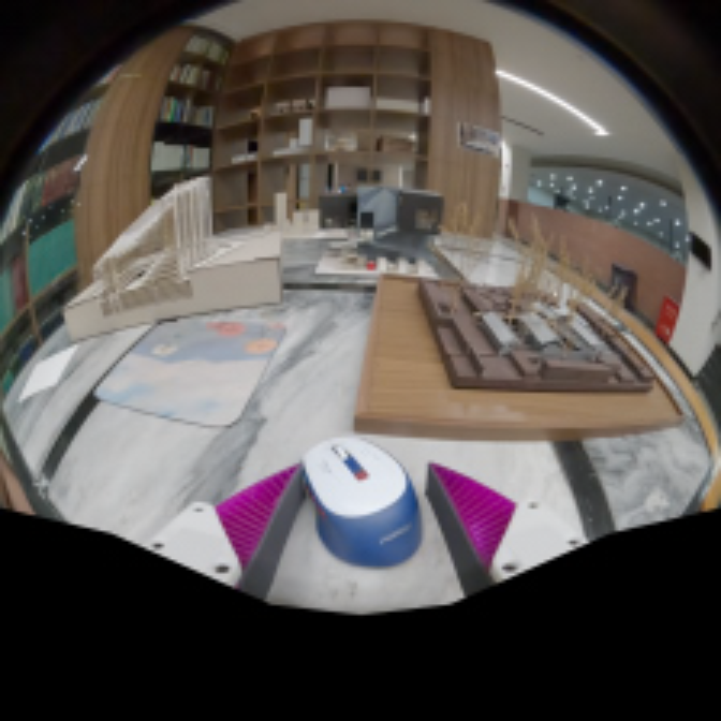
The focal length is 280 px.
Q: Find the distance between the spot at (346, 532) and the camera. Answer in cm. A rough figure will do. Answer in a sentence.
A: The distance between the lens and the spot at (346, 532) is 13 cm.
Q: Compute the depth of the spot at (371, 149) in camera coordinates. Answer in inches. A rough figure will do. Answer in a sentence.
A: Measured from the camera, the spot at (371, 149) is 86 in away.
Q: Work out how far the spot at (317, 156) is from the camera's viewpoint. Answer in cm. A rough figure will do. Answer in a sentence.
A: The estimated depth of the spot at (317, 156) from the camera is 210 cm.
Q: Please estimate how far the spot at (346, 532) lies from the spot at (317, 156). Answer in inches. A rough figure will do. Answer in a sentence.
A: Between the spot at (346, 532) and the spot at (317, 156), the distance is 112 in.
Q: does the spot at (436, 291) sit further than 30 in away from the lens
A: no
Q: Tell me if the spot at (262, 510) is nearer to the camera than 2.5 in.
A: no
